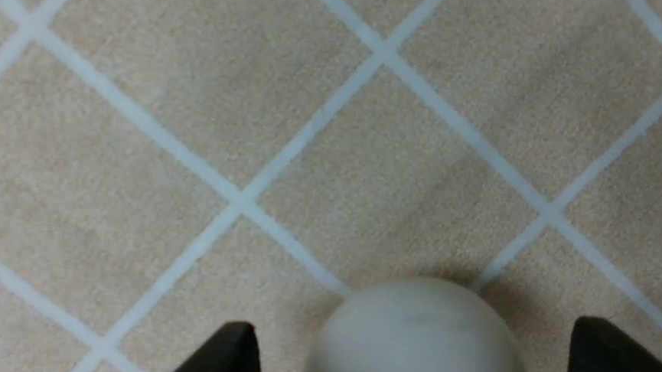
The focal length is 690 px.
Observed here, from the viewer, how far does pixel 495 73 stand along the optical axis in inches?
5.13

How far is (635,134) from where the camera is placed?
134 mm

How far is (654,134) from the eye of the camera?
0.438ft

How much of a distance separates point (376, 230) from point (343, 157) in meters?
0.016

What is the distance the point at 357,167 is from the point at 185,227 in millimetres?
35

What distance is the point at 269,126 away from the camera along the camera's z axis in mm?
132

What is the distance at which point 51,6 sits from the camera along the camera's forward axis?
0.127m

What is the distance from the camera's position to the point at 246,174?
134 mm

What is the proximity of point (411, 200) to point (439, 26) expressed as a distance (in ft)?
0.110

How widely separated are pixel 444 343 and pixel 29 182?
81mm

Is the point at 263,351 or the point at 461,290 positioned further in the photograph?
the point at 263,351

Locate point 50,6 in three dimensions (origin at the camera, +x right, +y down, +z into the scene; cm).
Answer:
(-4.9, -3.1, 12.7)

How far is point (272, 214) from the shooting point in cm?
13.6

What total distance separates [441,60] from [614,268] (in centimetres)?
5.7

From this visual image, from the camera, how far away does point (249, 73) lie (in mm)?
130

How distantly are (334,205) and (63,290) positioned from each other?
0.054 meters

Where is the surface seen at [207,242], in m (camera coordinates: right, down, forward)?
(-0.024, 0.011, 0.137)

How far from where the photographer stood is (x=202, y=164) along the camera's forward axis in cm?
13.3

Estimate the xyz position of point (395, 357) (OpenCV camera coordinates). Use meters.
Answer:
(0.010, 0.027, 0.109)
